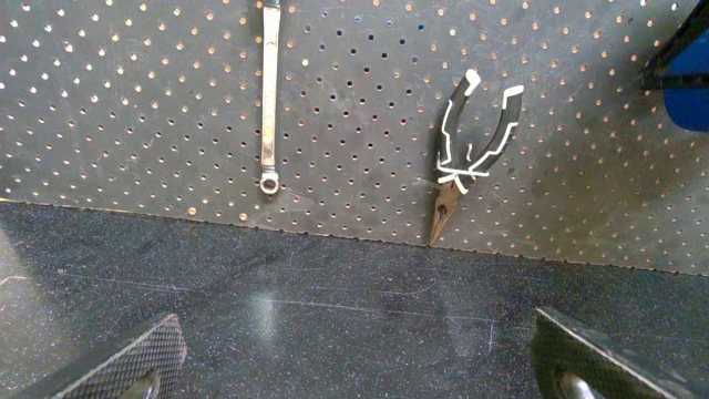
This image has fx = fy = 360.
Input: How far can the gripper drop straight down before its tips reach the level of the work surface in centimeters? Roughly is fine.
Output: 15
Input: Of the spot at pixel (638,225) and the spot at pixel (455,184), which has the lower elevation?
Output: spot at pixel (638,225)
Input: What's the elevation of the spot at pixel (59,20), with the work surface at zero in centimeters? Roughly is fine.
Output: 18
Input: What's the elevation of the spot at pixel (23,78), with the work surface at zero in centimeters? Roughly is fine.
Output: 13
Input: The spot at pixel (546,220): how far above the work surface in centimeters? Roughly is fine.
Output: 5
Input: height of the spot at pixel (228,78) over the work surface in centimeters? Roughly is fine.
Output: 15
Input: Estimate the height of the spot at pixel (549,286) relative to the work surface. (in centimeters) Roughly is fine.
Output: 0
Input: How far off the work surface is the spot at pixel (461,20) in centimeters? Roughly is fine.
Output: 22
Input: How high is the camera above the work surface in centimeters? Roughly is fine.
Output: 23
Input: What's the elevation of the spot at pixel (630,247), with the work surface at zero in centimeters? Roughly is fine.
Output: 3
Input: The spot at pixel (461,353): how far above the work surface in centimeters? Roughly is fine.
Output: 0
